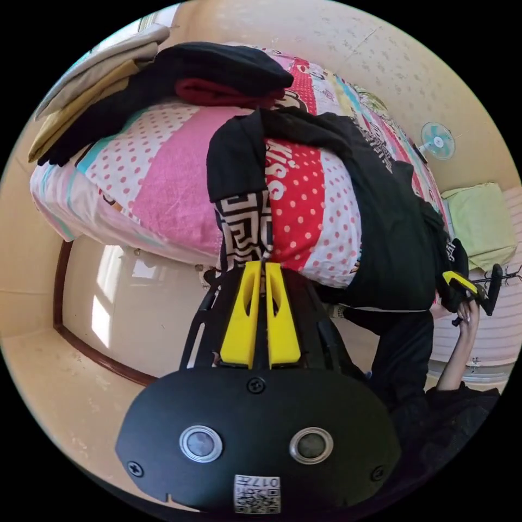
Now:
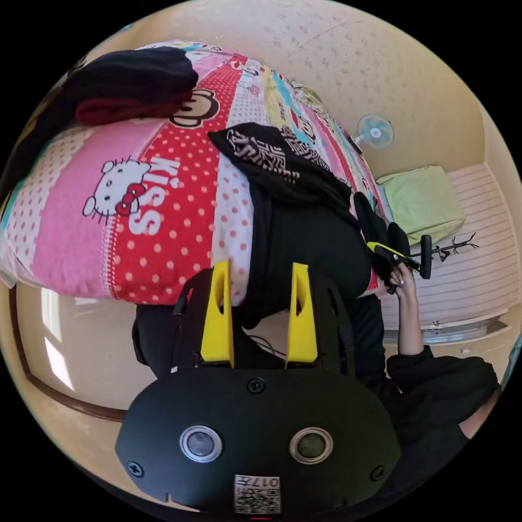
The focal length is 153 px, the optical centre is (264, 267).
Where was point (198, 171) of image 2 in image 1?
[307, 159]
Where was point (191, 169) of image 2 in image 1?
[301, 156]
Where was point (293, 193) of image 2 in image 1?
[380, 191]
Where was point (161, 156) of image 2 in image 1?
[274, 141]
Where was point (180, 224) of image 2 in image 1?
[299, 197]
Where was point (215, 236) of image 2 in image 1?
[324, 213]
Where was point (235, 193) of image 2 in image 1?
[337, 182]
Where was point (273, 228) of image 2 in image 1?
[366, 217]
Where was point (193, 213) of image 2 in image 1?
[308, 191]
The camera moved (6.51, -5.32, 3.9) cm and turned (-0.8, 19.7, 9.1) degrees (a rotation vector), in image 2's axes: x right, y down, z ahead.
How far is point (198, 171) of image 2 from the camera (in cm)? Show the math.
Same point in image 1: (307, 159)
Lens distortion: too large to triangulate
Depth ≈ 19.3 cm
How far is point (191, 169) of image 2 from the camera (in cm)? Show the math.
Same point in image 1: (301, 156)
Lens distortion: too large to triangulate
Depth ≈ 18.7 cm
